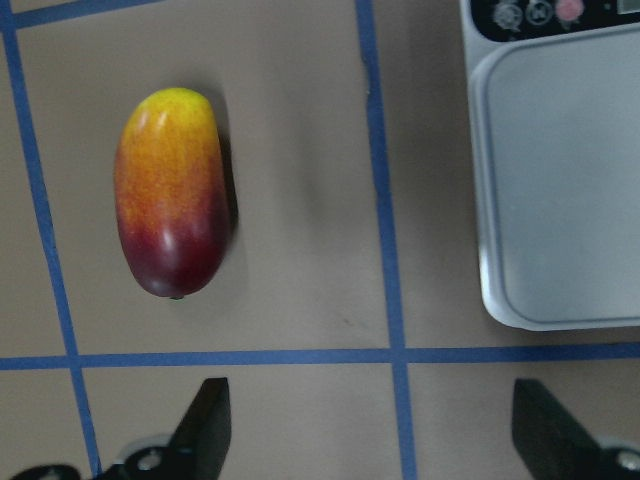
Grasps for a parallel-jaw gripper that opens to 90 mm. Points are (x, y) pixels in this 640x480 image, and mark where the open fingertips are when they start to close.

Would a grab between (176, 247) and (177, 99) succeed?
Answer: No

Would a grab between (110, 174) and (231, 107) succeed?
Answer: Yes

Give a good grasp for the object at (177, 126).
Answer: [[113, 162], [249, 205]]

